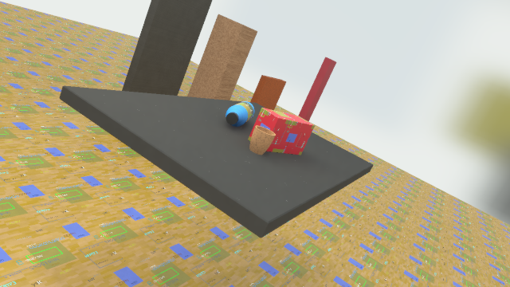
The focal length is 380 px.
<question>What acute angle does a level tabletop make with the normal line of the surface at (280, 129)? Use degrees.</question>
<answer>0</answer>
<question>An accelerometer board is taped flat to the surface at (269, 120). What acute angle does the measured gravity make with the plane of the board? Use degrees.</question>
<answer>0</answer>
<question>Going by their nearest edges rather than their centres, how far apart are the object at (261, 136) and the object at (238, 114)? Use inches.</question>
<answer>3.5</answer>
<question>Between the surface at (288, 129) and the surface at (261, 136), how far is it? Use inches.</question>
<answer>4.2</answer>
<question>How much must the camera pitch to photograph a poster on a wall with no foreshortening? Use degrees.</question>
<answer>15</answer>
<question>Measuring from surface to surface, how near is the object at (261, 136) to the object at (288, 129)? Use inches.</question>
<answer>0.3</answer>
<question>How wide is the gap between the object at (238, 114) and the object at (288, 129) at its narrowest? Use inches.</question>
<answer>1.8</answer>
